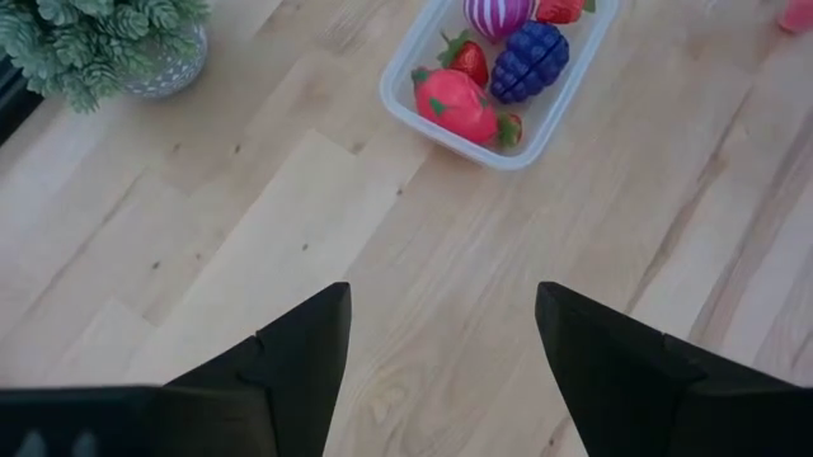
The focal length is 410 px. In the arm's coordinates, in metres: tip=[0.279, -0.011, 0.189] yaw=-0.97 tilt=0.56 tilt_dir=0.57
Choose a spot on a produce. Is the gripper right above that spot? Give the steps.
Produce: at (531, 61)
Spot straight below the gripper: (421, 315)
Offset right in the picture ≈ 0.080 m
Offset up in the picture ≈ 0.179 m
Picture right, in the arm's axes = (cos(yaw), sin(yaw)) = (cos(-0.97), sin(-0.97)) = (0.565, -0.825)
Picture up, in the arm's axes = (-sin(yaw), cos(yaw)) = (0.825, 0.565)
Move = offset right × picture right + offset up × picture up = 0.080 × (0.565, -0.825) + 0.179 × (0.825, 0.565) = (0.193, 0.035) m
Goal = tip + move = (0.279, -0.011) + (0.193, 0.035) = (0.472, 0.024) m
Length of the move = √(0.193² + 0.035²) = 0.196 m
Lined up (within 0.02 m)? 0.196 ≥ 0.02, so no
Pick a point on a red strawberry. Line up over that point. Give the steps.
Red strawberry: at (461, 57)
Spot straight below the gripper: (421, 315)
Offset right in the picture ≈ 0.032 m
Offset up in the picture ≈ 0.192 m
Picture right, in the arm's axes = (cos(yaw), sin(yaw)) = (cos(-0.97), sin(-0.97)) = (0.565, -0.825)
Picture up, in the arm's axes = (-sin(yaw), cos(yaw)) = (0.825, 0.565)
Move = offset right × picture right + offset up × picture up = 0.032 × (0.565, -0.825) + 0.192 × (0.825, 0.565) = (0.176, 0.082) m
Goal = tip + move = (0.279, -0.011) + (0.176, 0.082) = (0.455, 0.071) m
Length of the move = √(0.176² + 0.082²) = 0.194 m
Lined up before moving (within 0.02 m)? 0.194 ≥ 0.02, so no
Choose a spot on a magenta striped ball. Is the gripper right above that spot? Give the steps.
Magenta striped ball: at (496, 26)
Spot straight below the gripper: (421, 315)
Offset right in the picture ≈ 0.058 m
Offset up in the picture ≈ 0.214 m
Picture right, in the arm's axes = (cos(yaw), sin(yaw)) = (cos(-0.97), sin(-0.97)) = (0.565, -0.825)
Picture up, in the arm's axes = (-sin(yaw), cos(yaw)) = (0.825, 0.565)
Move = offset right × picture right + offset up × picture up = 0.058 × (0.565, -0.825) + 0.214 × (0.825, 0.565) = (0.209, 0.073) m
Goal = tip + move = (0.279, -0.011) + (0.209, 0.073) = (0.488, 0.062) m
Length of the move = √(0.209² + 0.073²) = 0.221 m
Lined up (within 0.02 m)? 0.221 ≥ 0.02, so no
